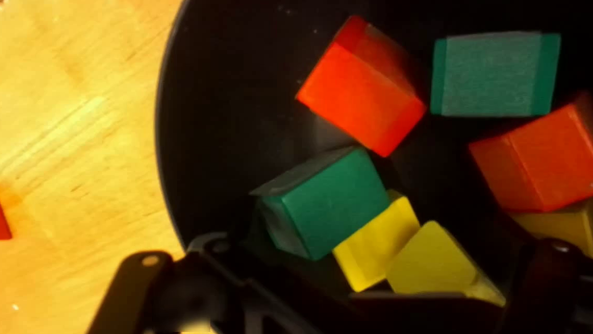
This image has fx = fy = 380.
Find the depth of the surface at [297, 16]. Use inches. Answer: ~5.9 in.
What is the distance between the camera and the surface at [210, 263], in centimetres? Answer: ~10.7 cm.
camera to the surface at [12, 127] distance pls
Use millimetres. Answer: ~237 mm.
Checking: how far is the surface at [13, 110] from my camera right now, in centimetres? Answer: ~23.2 cm.
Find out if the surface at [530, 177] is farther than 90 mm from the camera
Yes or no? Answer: Yes.
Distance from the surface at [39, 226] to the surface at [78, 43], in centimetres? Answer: ~13.5 cm.
